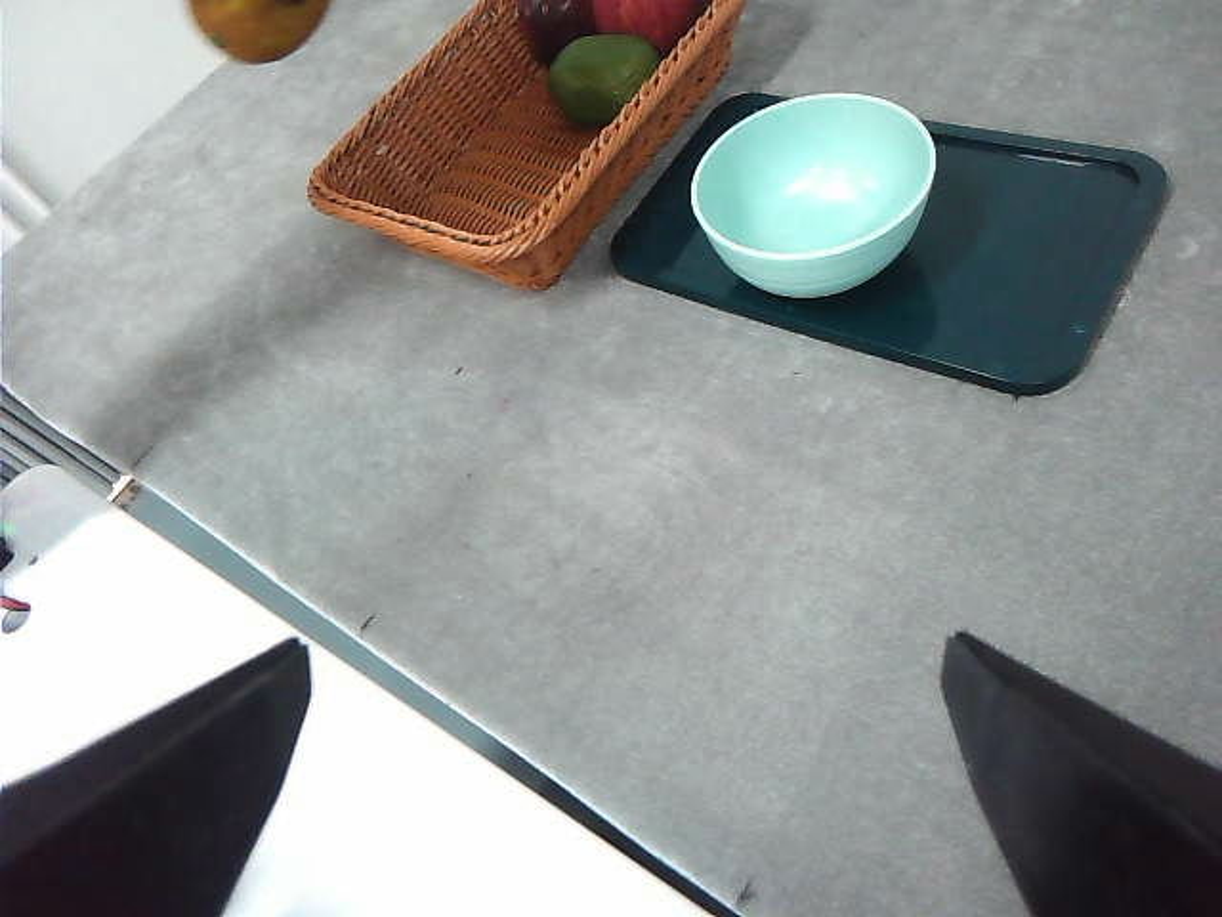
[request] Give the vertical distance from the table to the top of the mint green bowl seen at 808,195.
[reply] 6.1 centimeters
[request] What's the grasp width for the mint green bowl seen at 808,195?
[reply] 11.7 centimeters
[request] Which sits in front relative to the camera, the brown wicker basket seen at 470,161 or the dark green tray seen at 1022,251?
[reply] the dark green tray
